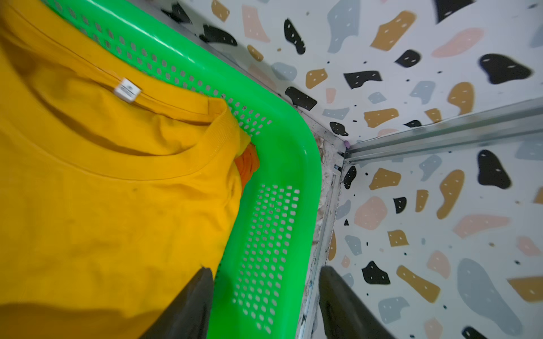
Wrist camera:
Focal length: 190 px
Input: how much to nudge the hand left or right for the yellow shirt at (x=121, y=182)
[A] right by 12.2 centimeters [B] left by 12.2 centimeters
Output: [B]
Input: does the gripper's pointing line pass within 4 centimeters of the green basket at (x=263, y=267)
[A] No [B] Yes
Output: [A]
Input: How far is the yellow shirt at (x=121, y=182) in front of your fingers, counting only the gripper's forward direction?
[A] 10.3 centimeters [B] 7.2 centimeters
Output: [B]
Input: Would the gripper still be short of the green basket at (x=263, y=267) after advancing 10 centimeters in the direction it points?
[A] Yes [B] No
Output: [B]
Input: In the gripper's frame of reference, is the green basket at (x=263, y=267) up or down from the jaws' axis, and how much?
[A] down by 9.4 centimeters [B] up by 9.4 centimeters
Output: [A]
